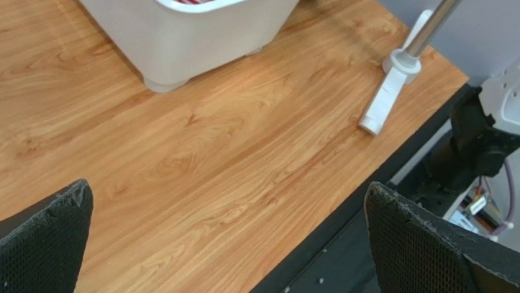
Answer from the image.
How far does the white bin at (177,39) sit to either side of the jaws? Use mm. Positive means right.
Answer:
-60
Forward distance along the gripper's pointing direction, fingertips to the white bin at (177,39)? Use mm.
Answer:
324
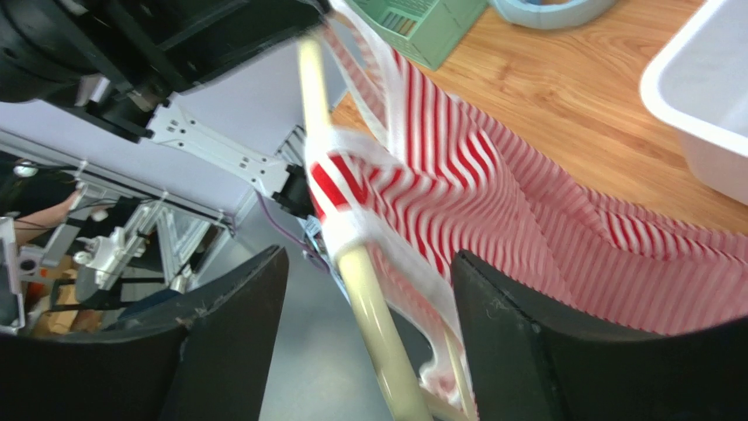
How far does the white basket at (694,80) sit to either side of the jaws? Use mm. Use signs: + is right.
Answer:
+270
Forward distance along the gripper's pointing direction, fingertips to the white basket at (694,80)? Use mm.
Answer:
198
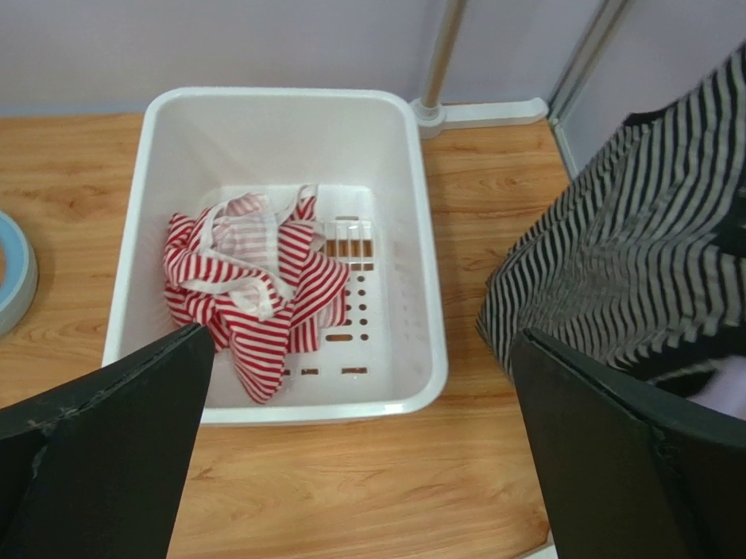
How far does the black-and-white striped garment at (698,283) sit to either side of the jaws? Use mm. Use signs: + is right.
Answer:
+143
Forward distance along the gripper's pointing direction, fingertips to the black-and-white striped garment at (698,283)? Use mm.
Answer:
53
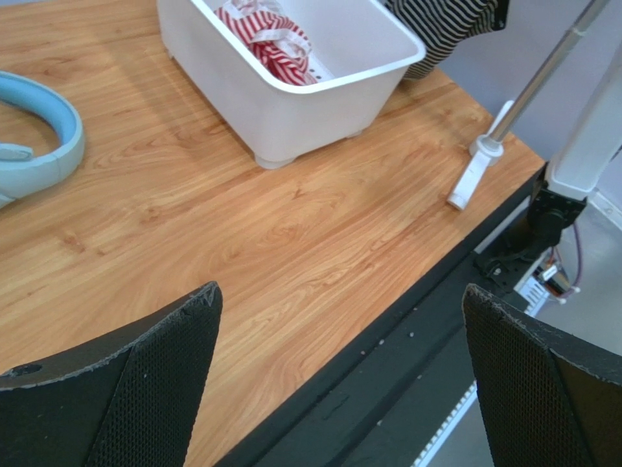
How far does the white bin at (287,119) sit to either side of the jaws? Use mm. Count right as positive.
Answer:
-71
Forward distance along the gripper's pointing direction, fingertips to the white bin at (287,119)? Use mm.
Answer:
357
